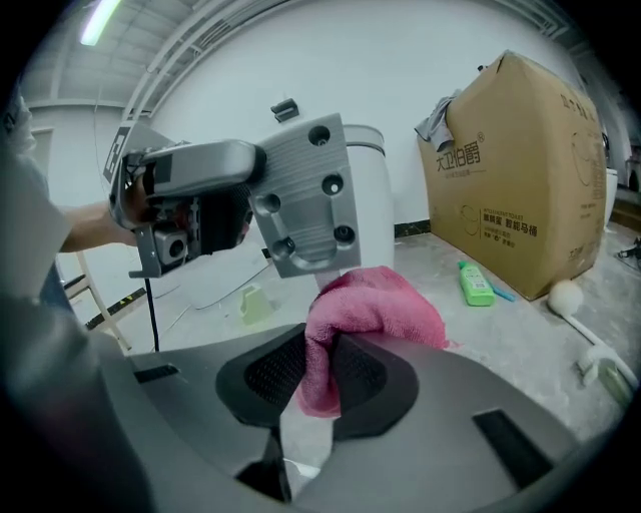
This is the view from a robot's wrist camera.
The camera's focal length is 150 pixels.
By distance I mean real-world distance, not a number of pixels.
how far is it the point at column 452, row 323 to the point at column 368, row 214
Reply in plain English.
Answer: Approximately 34.2cm.
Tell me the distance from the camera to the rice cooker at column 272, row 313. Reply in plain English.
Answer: I can't spot any rice cooker.
